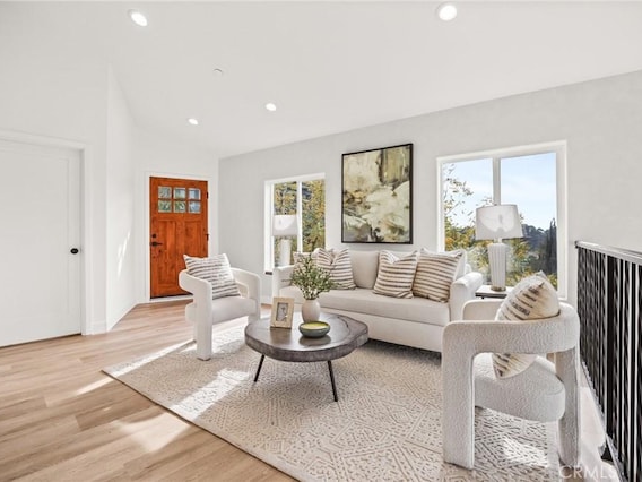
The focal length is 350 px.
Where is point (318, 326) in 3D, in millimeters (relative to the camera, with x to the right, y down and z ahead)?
(-17, 602, 2464)

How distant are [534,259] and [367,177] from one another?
2113 millimetres

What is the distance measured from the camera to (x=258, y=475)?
163 centimetres

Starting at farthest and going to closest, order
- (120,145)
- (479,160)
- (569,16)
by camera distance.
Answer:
(120,145) → (479,160) → (569,16)

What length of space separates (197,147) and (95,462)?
17.6ft

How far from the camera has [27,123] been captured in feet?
11.7

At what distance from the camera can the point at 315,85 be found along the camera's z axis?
389 cm

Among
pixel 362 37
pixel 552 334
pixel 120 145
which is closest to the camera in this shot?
pixel 552 334

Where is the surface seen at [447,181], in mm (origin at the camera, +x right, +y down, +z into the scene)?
(1463, -687, 4001)

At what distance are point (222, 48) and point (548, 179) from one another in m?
3.53

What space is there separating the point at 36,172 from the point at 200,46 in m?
2.13

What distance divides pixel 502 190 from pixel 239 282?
2966 mm

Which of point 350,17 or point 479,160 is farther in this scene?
point 479,160

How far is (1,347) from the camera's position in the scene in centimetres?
348

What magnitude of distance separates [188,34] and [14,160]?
83.7 inches

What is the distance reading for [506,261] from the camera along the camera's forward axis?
356 centimetres

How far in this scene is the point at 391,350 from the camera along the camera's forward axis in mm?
3327

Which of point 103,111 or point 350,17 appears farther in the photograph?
point 103,111

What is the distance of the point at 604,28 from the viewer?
255 cm

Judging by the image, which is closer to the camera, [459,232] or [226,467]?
[226,467]

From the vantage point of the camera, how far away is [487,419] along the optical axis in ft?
6.69

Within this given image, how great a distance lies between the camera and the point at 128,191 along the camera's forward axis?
16.9 feet

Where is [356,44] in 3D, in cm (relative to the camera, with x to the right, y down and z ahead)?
(33, -178, 317)
